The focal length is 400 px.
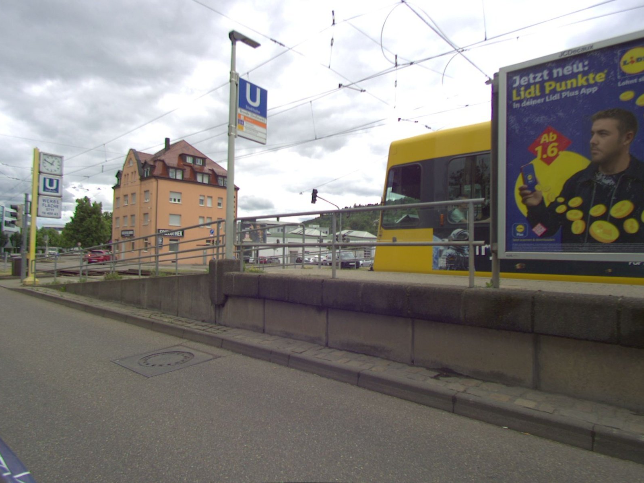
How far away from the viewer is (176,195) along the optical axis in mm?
57344

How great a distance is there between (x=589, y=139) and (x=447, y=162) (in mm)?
3391

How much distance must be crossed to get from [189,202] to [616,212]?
59.7 meters

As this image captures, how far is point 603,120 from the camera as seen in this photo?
3520 mm

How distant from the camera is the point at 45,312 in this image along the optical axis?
27.5 ft

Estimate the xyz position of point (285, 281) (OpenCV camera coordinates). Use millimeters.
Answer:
(-508, 537, 5526)

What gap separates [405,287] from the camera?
429cm

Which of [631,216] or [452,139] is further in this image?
[452,139]

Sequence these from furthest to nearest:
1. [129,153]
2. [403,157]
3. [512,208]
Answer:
[129,153], [403,157], [512,208]

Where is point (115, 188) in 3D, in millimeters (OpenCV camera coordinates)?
(-33699, -8483, 64315)

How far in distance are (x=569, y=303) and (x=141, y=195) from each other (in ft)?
201

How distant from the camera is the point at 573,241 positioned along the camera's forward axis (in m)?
3.55

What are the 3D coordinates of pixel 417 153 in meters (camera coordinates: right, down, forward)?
(1.70, -1.53, 7.23)

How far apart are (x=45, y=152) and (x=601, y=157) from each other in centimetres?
1666

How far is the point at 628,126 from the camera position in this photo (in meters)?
3.40

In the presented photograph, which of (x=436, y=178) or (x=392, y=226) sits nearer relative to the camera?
(x=436, y=178)

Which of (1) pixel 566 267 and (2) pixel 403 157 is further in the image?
(2) pixel 403 157

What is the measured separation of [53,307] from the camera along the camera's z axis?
892cm

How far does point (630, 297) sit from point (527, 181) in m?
1.27

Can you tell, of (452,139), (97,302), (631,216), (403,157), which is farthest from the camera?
(97,302)

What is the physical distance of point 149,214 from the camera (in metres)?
55.2

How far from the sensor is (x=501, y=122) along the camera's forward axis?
4115mm

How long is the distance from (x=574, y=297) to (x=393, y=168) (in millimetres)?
4645
